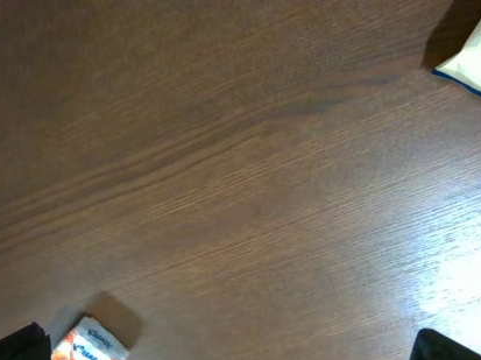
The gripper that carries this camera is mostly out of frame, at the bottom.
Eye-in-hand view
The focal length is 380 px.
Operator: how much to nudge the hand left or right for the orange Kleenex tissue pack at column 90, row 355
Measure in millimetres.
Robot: Left: 124 millimetres.
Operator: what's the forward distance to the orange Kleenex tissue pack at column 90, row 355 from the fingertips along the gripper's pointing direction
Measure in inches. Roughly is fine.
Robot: 7 inches.
